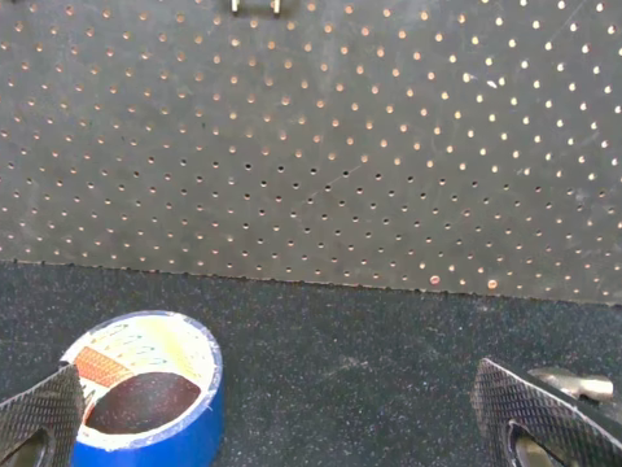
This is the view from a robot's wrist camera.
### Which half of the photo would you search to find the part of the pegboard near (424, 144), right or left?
Right

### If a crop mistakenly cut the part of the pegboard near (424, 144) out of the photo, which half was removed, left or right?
Right

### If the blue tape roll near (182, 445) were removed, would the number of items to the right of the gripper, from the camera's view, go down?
No

